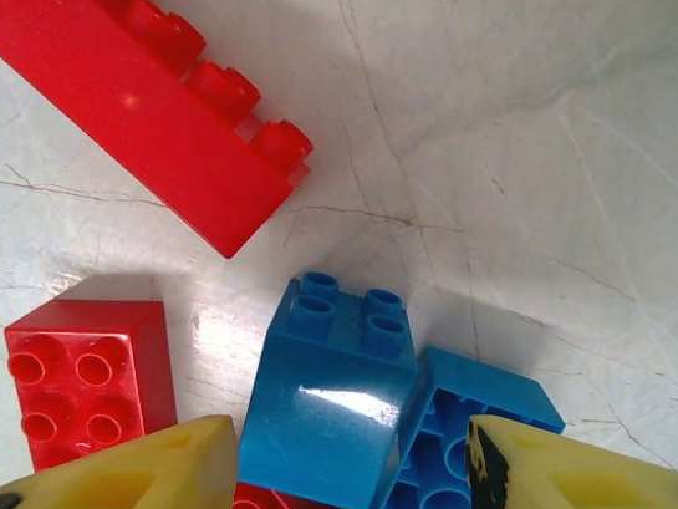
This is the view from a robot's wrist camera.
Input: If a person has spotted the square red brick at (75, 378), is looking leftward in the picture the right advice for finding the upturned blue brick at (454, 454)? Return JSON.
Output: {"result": "no"}
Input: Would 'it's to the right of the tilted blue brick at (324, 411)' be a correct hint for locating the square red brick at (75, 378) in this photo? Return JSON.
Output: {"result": "no"}
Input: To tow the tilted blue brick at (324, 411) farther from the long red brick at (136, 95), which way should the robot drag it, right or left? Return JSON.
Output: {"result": "right"}
